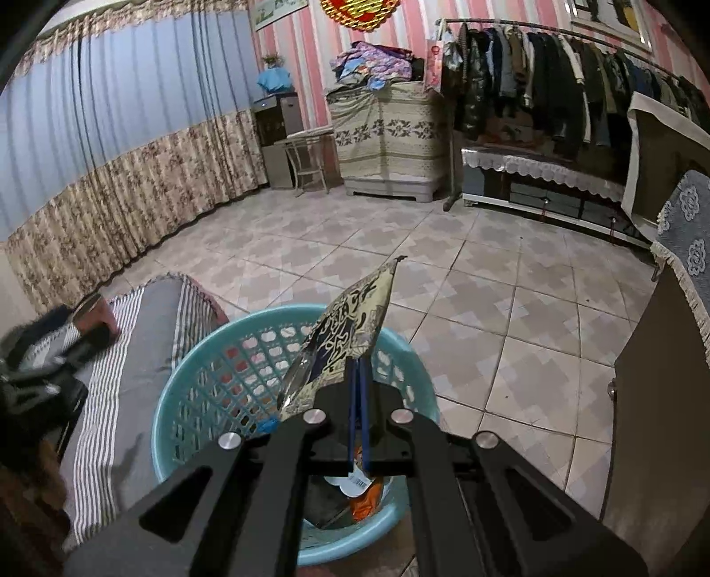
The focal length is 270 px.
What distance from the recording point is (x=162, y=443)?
16.7 centimetres

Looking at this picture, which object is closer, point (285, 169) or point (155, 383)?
point (155, 383)

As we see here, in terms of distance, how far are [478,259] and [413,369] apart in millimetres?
1137

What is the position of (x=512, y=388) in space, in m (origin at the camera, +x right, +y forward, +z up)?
(0.451, 0.664, -0.281)

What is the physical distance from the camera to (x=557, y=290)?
945 mm

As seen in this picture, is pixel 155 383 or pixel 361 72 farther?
pixel 361 72

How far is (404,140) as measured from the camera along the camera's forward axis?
1.608 meters

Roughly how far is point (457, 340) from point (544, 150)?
1630mm

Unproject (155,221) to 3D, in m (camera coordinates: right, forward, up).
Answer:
(-1.861, 1.966, 0.648)

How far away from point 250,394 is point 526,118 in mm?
2107

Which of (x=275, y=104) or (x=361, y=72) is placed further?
(x=275, y=104)

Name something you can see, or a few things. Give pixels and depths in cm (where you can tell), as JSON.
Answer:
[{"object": "dark cabinet", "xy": [657, 422]}, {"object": "red open-topped can", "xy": [98, 314]}, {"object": "patterned snack packet", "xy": [351, 323], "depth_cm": 14.8}, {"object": "light blue plastic basket", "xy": [178, 400], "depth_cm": 21.4}]

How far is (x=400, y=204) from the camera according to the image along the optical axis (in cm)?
184.6

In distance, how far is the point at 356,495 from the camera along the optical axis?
11.32 inches

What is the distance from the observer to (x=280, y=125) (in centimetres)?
227.1

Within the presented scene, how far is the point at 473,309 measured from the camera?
0.945m

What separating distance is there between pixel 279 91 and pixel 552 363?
2981 mm

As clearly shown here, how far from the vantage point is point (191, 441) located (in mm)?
204
